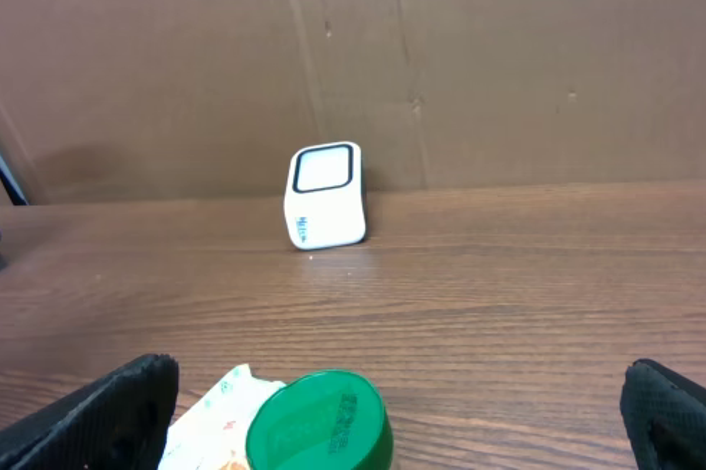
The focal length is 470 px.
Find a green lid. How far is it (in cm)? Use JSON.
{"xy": [321, 424], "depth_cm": 21.4}
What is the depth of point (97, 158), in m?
0.817
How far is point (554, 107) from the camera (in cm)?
56.3
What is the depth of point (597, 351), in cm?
33.8
